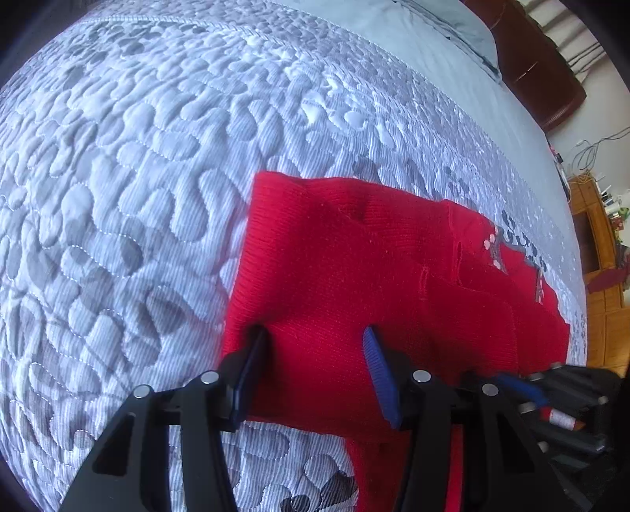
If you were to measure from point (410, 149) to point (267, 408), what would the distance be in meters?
0.222

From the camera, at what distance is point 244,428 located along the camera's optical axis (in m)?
0.089

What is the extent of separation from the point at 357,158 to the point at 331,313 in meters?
0.107

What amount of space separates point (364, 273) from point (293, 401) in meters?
0.071

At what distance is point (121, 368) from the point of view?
0.238 ft

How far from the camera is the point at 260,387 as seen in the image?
0.097m

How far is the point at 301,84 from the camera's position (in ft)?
0.496

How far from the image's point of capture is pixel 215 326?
9.4 cm

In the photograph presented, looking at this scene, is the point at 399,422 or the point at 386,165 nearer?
the point at 399,422

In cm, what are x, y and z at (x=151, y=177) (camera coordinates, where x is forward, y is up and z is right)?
(9.5, 4.5, -8.2)

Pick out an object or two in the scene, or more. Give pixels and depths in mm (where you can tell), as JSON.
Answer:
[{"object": "pale blue pillow", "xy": [452, 31]}, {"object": "grey-and-white quilted bedspread", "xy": [138, 177], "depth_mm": 92}, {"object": "dark brown headboard", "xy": [540, 71]}, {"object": "small red knitted sweater", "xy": [374, 268], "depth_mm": 121}]

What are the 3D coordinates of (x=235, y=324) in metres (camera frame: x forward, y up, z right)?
(0.098, -0.024, -0.034)

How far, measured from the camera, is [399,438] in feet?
0.354

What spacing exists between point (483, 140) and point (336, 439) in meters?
0.450

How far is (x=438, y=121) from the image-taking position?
23.7 cm

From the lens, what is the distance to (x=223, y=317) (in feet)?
0.319

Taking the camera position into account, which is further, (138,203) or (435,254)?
(435,254)

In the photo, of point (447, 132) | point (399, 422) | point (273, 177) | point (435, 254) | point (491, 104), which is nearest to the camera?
point (399, 422)
